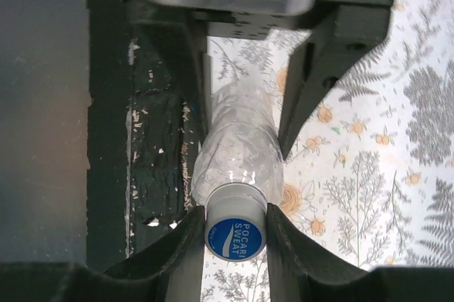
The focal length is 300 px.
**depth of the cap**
Around 13.9 cm

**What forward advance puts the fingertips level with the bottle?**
Around 2.4 cm

